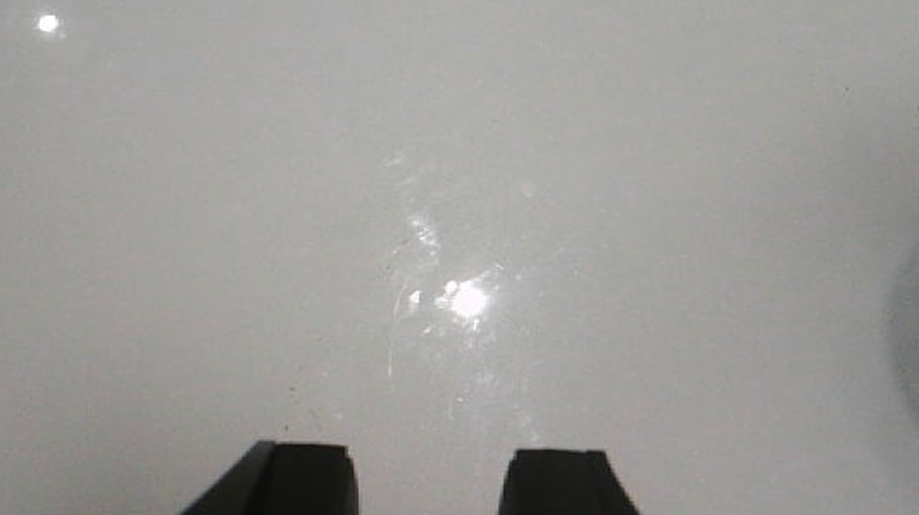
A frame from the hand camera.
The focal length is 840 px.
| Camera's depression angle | 57 degrees |
